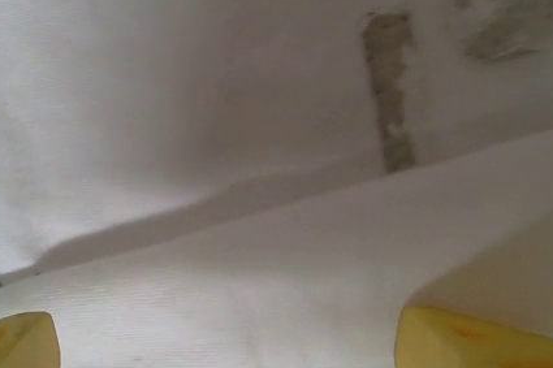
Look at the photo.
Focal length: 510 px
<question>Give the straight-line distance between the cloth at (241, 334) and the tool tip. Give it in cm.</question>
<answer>roughly 2.2cm</answer>
